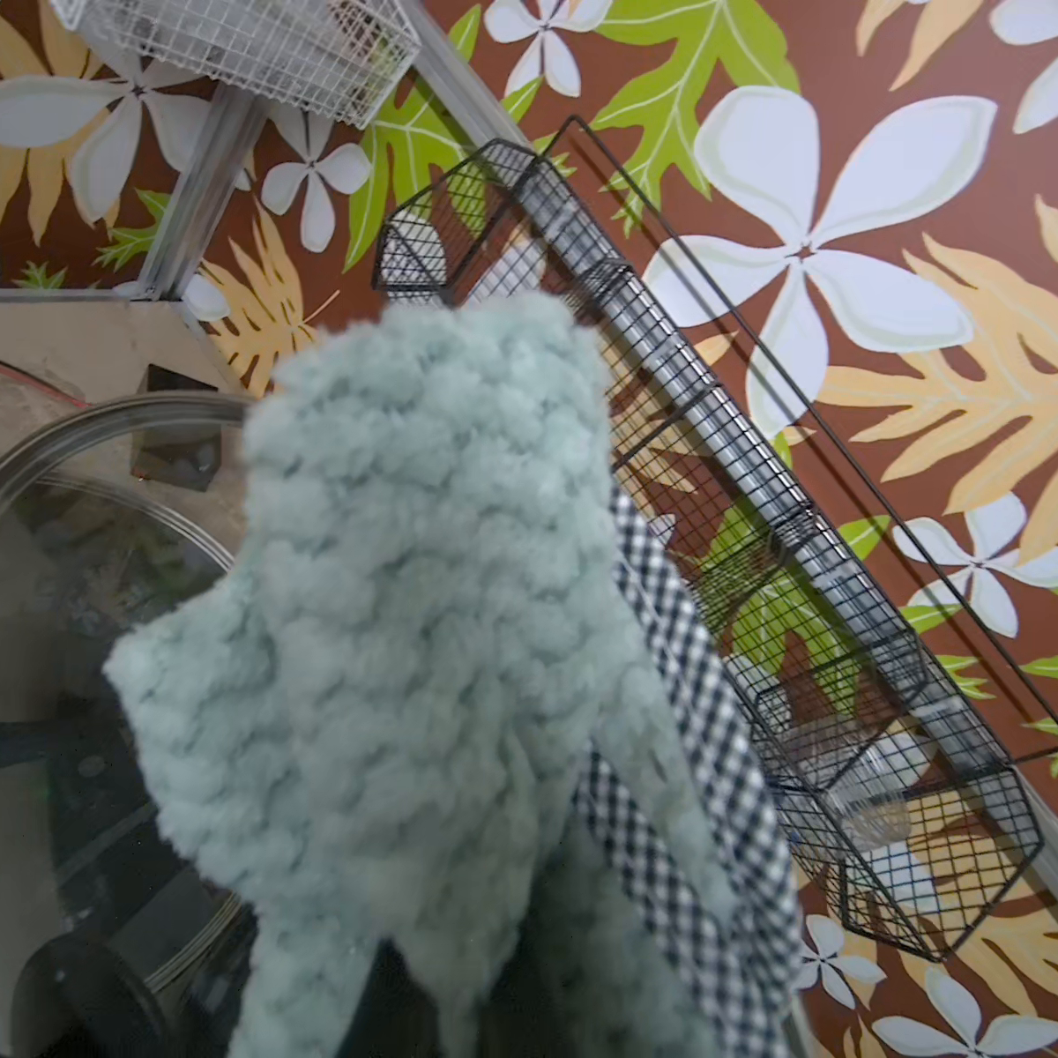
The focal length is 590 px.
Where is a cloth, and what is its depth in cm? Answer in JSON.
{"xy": [368, 707], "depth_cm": 6.5}
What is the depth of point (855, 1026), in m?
0.060
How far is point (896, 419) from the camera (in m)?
0.431
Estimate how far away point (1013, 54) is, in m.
0.352
